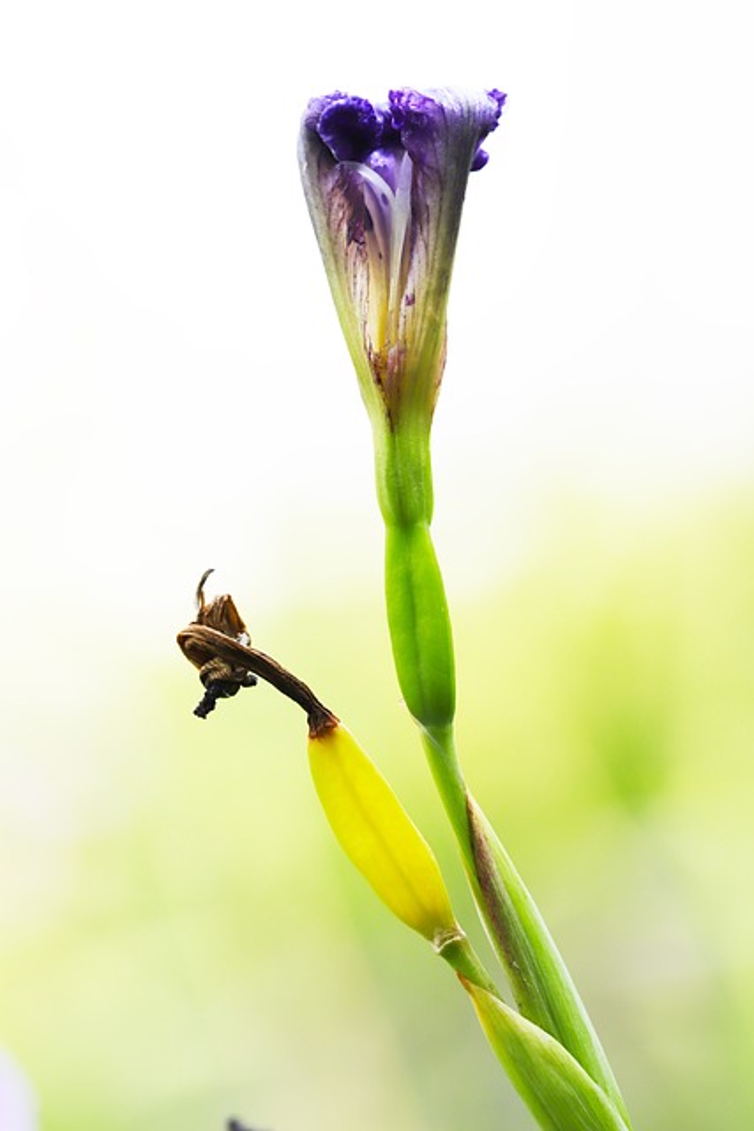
(1) Find the distance between the iris flower at [392, 227] and pixel [444, 124]. Reply in plain English.
Solution: The distance is about 14 millimeters.
(2) Looking at this photo, what's the depth of pixel [324, 204]? Reply in plain English.
Solution: Its depth is about 226 millimeters.
(3) How far into the scene is pixel [444, 124], counting from the camera? Reply in plain English.
Solution: Roughly 218 millimeters from the viewpoint.
(4) If you stretched a string from pixel [324, 204] straight to pixel [428, 644], how long would it be? Reply in plain English.
Solution: I get 53 millimeters.
(5) Depth to the iris flower at [392, 227], please. Reply in plain English.
Solution: Somewhere near 225 millimeters.
(6) what depth is pixel [389, 200] at
Reply in plain English.
Solution: Around 225 millimeters.
(7) Tell me how far into the scene pixel [428, 644] sits, measured from the camera. Reply in plain English.
Solution: I'd estimate 212 millimeters.
